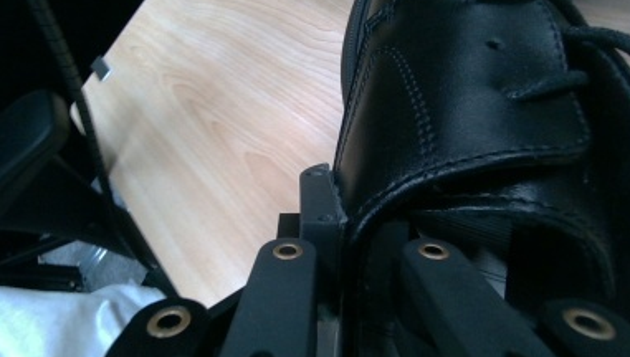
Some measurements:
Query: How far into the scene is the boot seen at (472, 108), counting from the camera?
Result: Close to 86 millimetres.
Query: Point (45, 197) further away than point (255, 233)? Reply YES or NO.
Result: YES
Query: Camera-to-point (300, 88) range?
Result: The depth is 309 millimetres.
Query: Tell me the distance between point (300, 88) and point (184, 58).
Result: Roughly 171 millimetres in a straight line.
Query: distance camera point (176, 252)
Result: Estimated at 320 millimetres.
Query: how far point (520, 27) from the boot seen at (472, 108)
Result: ~34 millimetres
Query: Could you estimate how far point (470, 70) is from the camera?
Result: Estimated at 91 millimetres.
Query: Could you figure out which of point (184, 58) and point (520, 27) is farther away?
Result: Point (184, 58) is more distant.
